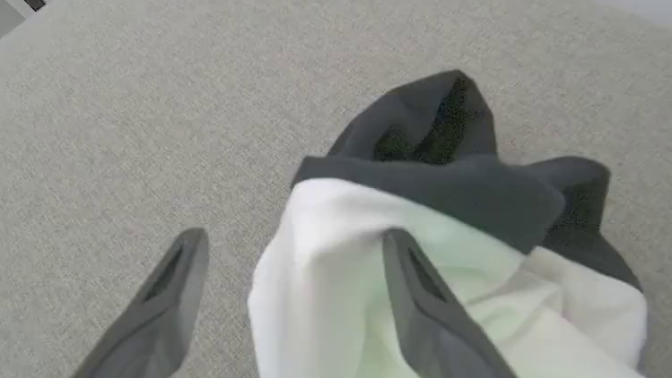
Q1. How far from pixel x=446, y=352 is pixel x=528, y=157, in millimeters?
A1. roughly 173 mm

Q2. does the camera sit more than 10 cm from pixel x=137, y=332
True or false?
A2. false

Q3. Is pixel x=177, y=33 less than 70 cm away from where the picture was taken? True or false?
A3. true

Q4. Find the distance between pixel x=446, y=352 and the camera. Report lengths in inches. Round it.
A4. roughly 3 in

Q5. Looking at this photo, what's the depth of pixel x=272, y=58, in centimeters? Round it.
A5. roughly 29 cm

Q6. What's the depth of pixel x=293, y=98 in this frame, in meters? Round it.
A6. roughly 0.26 m

